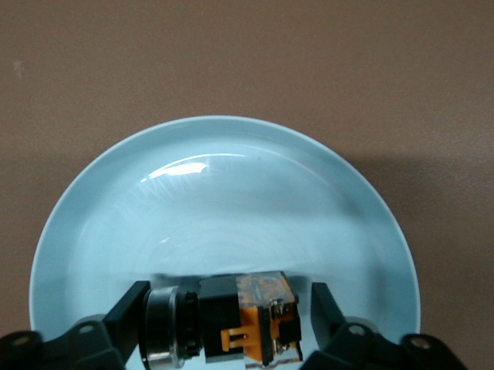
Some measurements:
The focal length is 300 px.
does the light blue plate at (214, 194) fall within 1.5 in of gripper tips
No.
